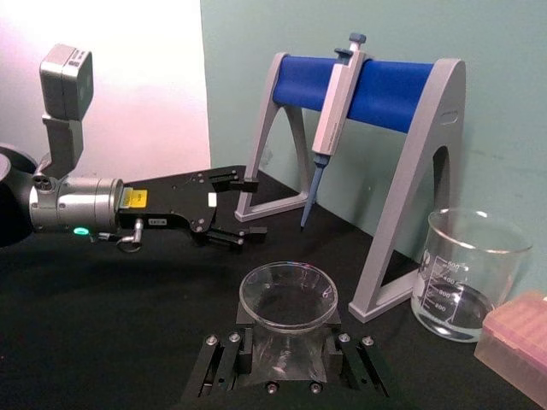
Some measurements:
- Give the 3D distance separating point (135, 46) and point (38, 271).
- My estimate is 68.2 centimeters.
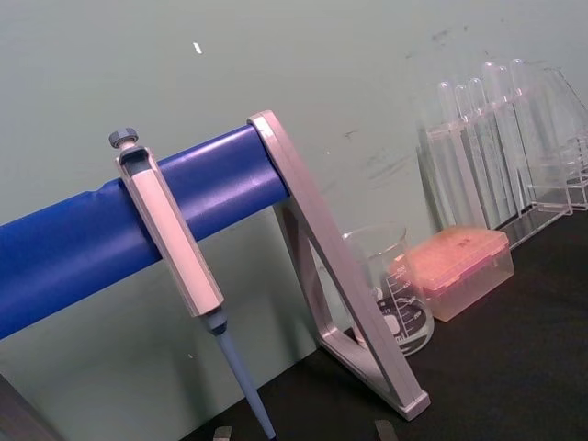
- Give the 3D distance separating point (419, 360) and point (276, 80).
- My estimate is 36.6 centimeters.
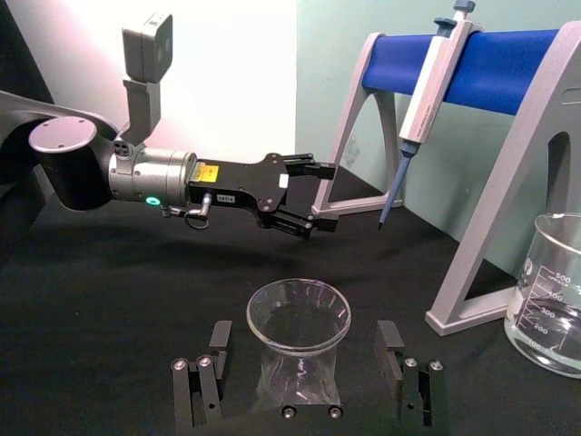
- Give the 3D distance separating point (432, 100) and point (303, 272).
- My estimate is 23.7 centimeters.
